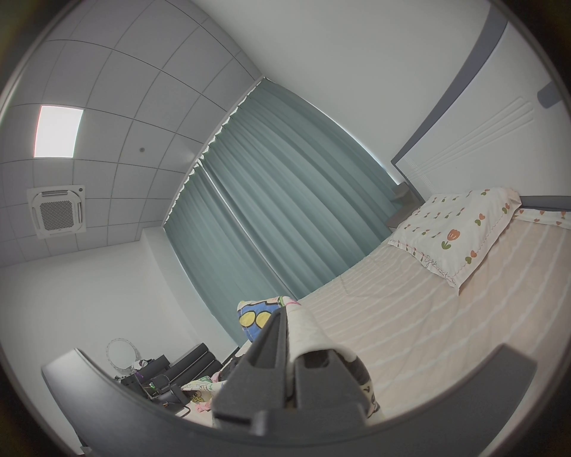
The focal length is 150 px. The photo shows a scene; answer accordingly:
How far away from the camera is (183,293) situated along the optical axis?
2289mm

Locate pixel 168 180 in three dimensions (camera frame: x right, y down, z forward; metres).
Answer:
(-1.913, -0.799, 2.066)

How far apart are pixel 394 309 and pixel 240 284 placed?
1991 mm

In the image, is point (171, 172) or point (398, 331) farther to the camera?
point (171, 172)

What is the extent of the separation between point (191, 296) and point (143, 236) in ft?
5.06

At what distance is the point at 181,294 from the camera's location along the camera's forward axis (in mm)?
2246

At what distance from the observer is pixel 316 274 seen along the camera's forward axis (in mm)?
1633

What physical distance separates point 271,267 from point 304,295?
50.5 centimetres

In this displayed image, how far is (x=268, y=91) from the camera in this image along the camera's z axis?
1629 mm

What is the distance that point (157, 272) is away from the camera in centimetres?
224.0

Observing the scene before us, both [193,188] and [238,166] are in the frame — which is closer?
[238,166]

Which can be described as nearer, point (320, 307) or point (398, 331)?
point (398, 331)

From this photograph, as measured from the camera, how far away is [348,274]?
1.13 m

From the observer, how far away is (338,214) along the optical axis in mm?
1499

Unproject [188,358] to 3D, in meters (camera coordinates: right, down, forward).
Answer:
(-1.457, 1.938, 1.638)

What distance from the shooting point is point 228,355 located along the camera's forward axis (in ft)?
6.83

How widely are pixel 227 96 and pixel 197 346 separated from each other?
3732 millimetres

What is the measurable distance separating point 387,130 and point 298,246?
4.385ft

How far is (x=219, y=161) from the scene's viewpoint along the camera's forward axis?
6.591ft

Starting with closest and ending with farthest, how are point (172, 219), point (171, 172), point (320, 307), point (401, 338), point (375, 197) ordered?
point (401, 338) → point (320, 307) → point (375, 197) → point (171, 172) → point (172, 219)

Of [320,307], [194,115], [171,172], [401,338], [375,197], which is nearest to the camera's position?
[401,338]

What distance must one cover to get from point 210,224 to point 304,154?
164.4 centimetres

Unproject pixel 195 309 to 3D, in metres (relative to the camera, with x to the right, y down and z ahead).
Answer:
(-1.559, 1.401, 2.254)
